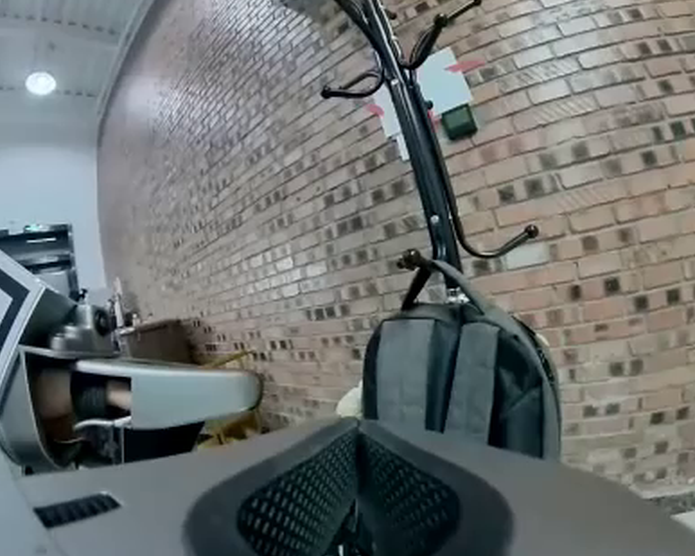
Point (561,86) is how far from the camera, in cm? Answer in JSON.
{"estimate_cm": 52.1}
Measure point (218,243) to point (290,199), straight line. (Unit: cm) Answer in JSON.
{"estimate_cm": 63.0}
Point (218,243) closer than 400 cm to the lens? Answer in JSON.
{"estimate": true}
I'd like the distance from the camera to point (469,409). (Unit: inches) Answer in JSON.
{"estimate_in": 10.4}
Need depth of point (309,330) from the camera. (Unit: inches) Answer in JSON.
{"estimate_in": 45.1}
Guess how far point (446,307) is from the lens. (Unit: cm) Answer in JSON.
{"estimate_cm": 36.1}
